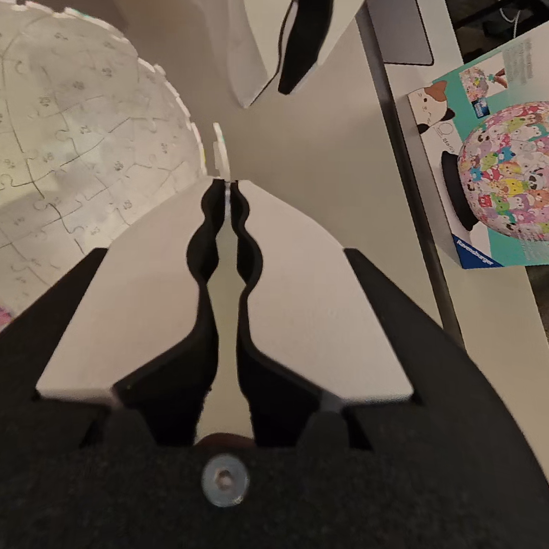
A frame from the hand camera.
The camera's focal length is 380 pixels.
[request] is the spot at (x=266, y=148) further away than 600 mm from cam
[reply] No
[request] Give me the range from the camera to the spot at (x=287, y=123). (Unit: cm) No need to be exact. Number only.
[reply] 30
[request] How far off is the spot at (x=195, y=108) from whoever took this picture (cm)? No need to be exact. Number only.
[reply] 25
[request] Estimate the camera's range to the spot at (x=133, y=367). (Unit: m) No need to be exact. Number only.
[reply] 0.07
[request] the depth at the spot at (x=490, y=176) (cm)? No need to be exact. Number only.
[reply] 37
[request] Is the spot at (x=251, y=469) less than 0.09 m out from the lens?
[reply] Yes
